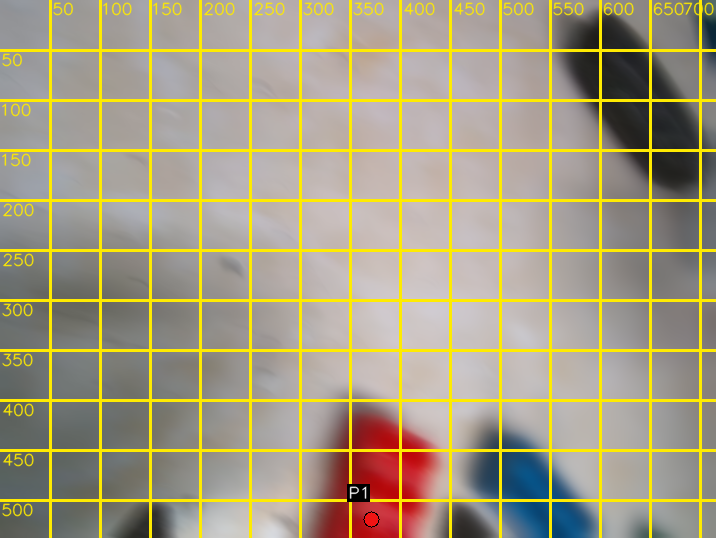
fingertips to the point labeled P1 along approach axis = 40 millimeters
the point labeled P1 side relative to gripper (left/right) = right
